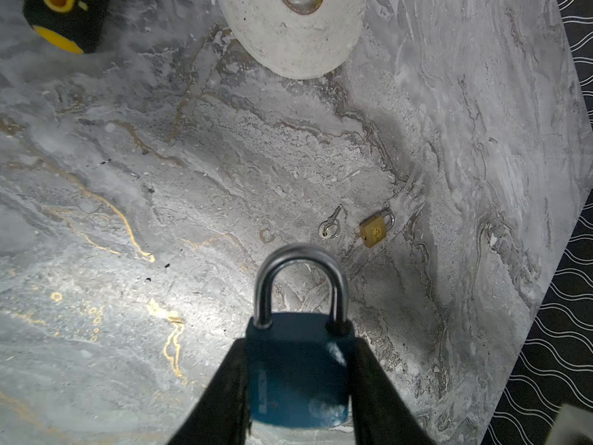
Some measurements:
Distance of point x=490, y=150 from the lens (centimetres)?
~33 centimetres
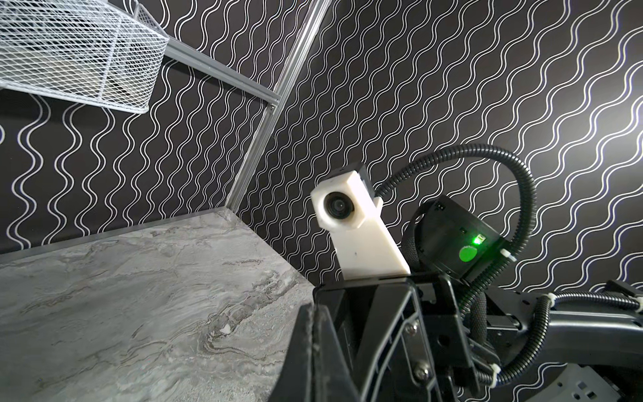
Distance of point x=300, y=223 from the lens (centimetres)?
~75 centimetres
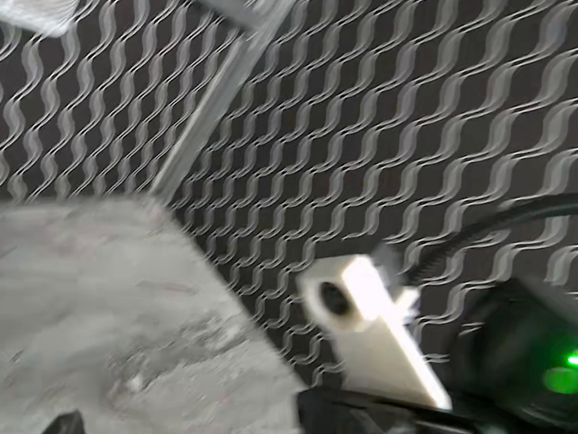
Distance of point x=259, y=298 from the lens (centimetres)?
~78 centimetres
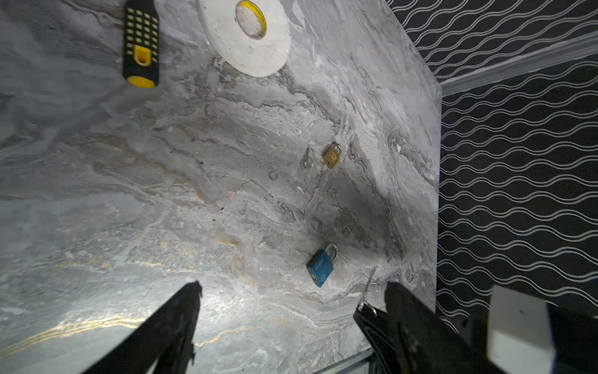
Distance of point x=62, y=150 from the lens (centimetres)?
~16 centimetres
